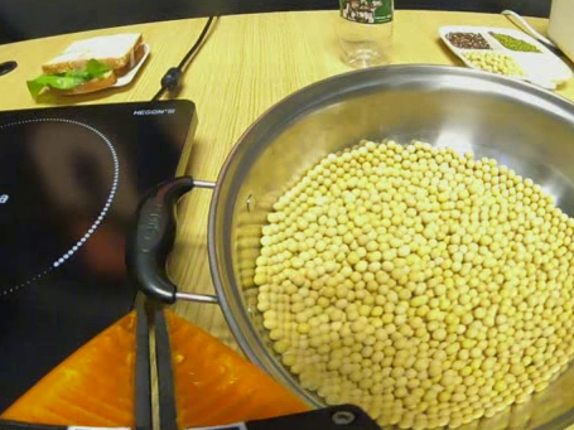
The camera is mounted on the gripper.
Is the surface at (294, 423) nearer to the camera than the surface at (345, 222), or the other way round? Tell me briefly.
The surface at (294, 423) is the nearer one.
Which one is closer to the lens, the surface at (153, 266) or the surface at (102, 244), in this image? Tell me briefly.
The surface at (153, 266) is in front.
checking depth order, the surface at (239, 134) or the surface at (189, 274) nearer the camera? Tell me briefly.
The surface at (189, 274) is in front.
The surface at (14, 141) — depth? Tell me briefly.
Depth: 248 millimetres.
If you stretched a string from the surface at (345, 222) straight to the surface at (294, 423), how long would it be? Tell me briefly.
roughly 171 millimetres
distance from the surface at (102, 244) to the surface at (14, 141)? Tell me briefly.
The distance is about 146 millimetres.
